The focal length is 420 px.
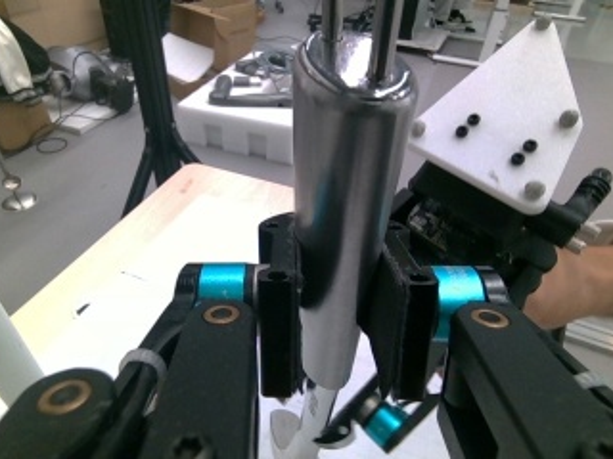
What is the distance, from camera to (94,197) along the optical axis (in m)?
1.667

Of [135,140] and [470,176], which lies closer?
[470,176]

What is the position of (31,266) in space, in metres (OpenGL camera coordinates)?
(-0.934, -0.127, -1.366)

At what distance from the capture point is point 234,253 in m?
0.578

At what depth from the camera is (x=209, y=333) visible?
0.212 feet

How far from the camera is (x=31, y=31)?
2.407 m

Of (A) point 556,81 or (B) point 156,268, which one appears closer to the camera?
(A) point 556,81

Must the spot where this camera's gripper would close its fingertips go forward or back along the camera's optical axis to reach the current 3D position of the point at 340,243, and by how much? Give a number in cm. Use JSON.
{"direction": "back", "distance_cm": 2.8}

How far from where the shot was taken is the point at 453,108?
15.4 centimetres

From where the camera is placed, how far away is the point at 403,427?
160 mm

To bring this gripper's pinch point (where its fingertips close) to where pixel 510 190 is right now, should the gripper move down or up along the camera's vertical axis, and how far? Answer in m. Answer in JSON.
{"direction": "up", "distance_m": 0.020}

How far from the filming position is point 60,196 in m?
1.668

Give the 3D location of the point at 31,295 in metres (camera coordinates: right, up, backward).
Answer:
(-0.869, -0.209, -1.270)

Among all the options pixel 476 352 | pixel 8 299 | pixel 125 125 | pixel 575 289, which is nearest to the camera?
pixel 476 352

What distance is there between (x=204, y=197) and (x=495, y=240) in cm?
55.8

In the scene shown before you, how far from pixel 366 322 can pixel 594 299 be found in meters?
0.194

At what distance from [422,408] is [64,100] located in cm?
257.0

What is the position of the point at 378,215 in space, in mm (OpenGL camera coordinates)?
(14, 3, -84)

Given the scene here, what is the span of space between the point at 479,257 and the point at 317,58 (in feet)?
0.461

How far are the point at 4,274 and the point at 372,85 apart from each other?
1629mm

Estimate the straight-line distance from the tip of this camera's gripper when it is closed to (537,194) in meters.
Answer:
0.073

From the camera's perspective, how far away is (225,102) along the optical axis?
1940mm

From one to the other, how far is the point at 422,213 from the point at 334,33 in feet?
0.451

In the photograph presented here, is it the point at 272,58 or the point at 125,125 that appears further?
the point at 272,58

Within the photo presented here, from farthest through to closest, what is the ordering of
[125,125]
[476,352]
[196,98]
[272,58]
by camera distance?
[272,58] → [125,125] → [196,98] → [476,352]

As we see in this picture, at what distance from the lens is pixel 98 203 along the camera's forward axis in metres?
1.639

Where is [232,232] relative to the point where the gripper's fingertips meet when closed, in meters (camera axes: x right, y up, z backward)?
(-0.114, 0.003, -0.499)
